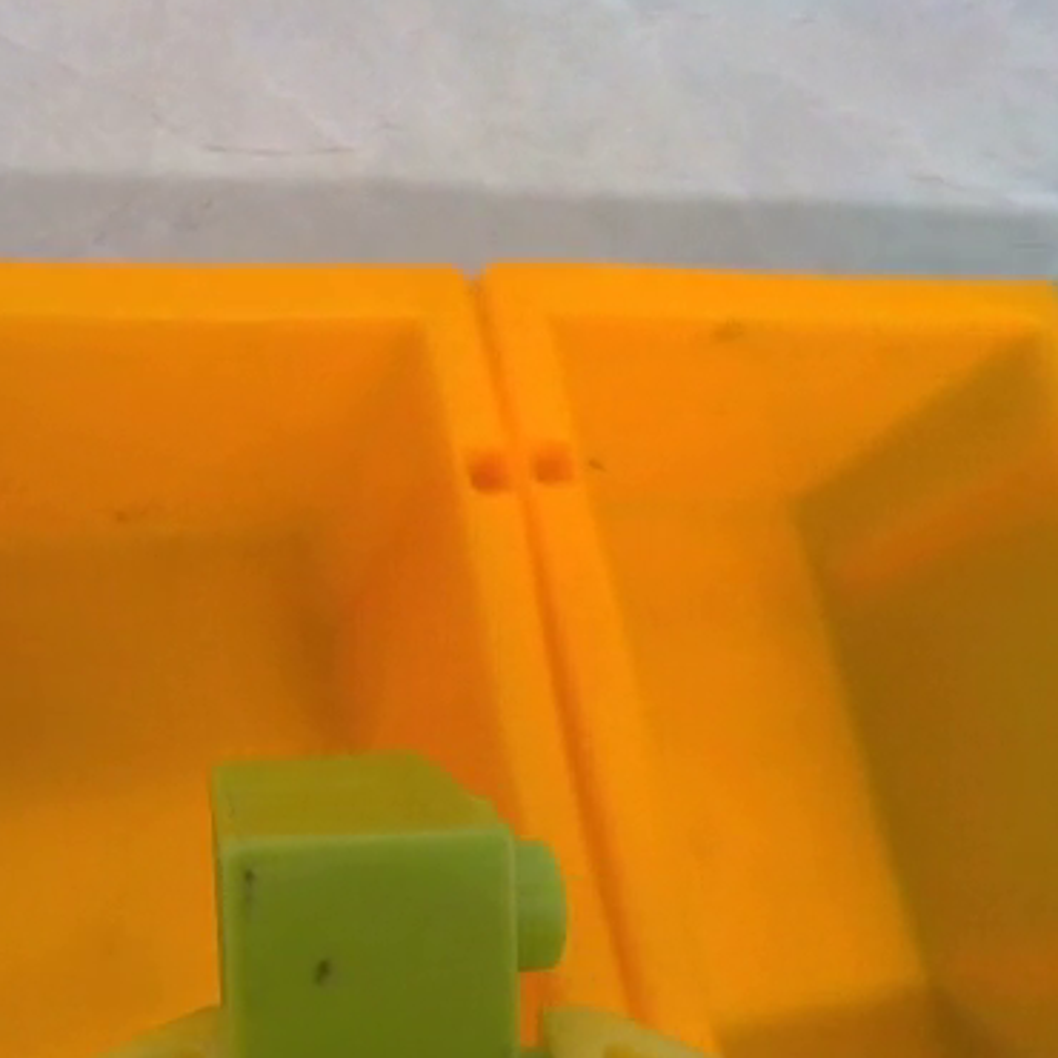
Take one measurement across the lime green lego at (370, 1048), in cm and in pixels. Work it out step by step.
Physical span ~ 1.8 cm
Edges: (226, 1054), (520, 1042)
Span in the image = sqrt((520 - 226)**2 + (1054 - 1042)**2) = 294 px
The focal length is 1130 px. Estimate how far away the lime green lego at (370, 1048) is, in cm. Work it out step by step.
Distance from the camera = focal length * physical span / span in the image = 1130 * 1.8 / 294 = 6.9 cm
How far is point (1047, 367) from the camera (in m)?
0.21
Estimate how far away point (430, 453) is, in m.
0.17
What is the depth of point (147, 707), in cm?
21.2
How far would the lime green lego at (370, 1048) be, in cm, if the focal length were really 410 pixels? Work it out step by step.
Distance from the camera = focal length * physical span / span in the image = 410 * 1.8 / 294 = 2.5 cm
